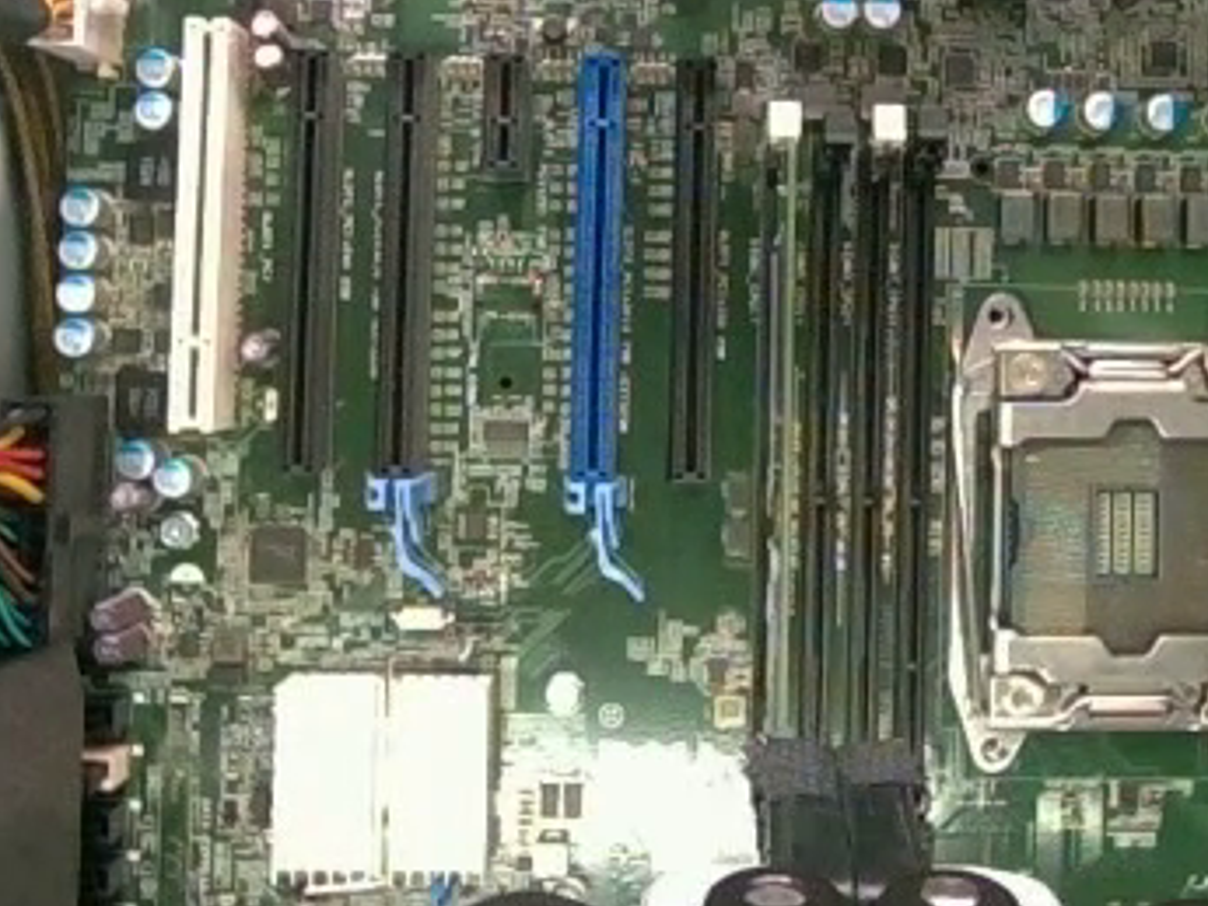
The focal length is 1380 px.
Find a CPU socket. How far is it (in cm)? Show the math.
Position in the image: (1129, 585)
Edges: (1130, 344), (1130, 729)
Size in pixels = 729 - 344 = 385 px
Real size ≈ 8.4 cm
Depth = focal length * real size / size in pixels = 1380 * 8.4 / 385 = 30.1 cm
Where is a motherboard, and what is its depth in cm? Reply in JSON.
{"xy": [670, 323], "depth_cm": 30.0}
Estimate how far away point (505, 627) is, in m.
0.297
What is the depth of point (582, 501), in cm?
28.5
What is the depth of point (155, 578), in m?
0.294
